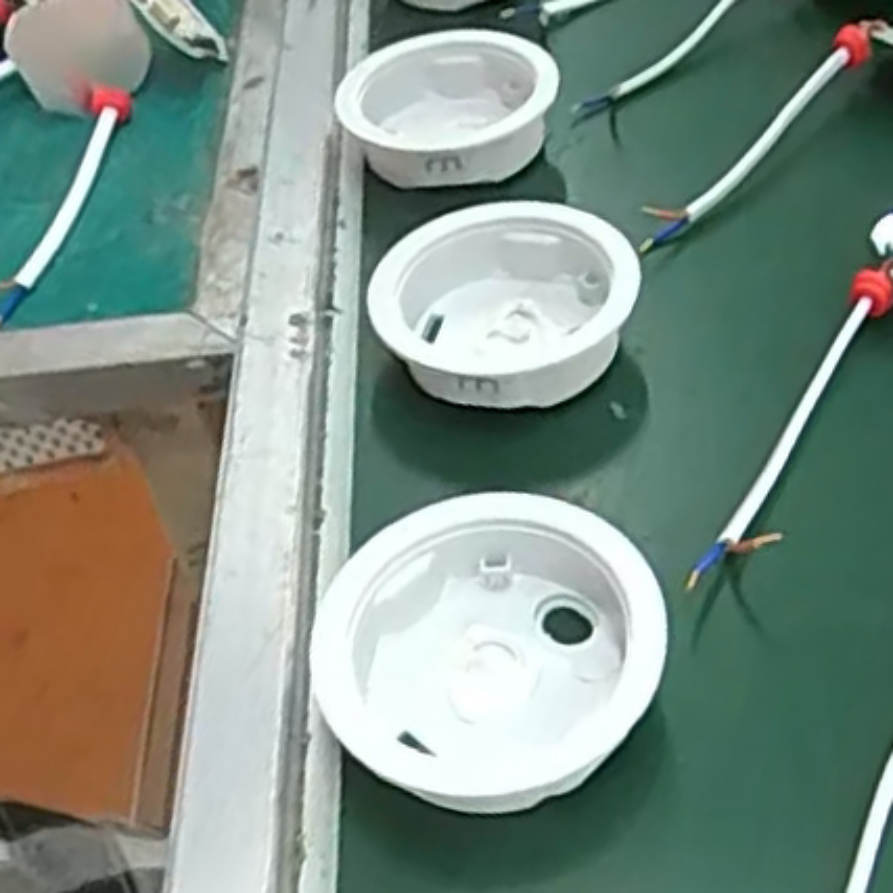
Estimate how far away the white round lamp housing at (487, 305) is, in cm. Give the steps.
Edge pixels: (364, 293), (640, 293)
True size ≈ 7.9 cm
Apparent size = 640 - 364 = 276 px
Focal length ≈ 1280 px
Distance from the camera = focal length · true size / apparent size = 1280 · 7.9 / 276 = 36.6 cm
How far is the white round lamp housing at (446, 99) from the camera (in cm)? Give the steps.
Edge pixels: (333, 99), (556, 99)
True size ≈ 7.6 cm
Apparent size = 556 - 333 = 223 px
Distance from the camera = focal length · true size / apparent size = 1280 · 7.6 / 223 = 43.6 cm
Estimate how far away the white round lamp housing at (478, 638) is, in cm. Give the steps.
Edge pixels: (309, 653), (667, 653)
True size ≈ 7.9 cm
Apparent size = 667 - 309 = 358 px
Distance from the camera = focal length · true size / apparent size = 1280 · 7.9 / 358 = 28.2 cm
